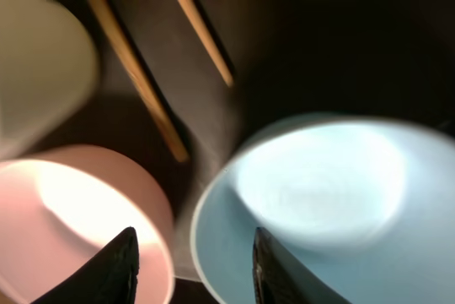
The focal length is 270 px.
Q: From the hand camera, give the light blue bowl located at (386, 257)'s vertical offset from the gripper centerline. Use centimeters.
A: Down: 4.3cm
Q: Left or right: which way must the jaws travel to line up with the light blue bowl?
A: Right
Q: what's the forward distance to the light blue bowl from the fingertips along the approach axis
Use centimeters.
A: 3.9cm
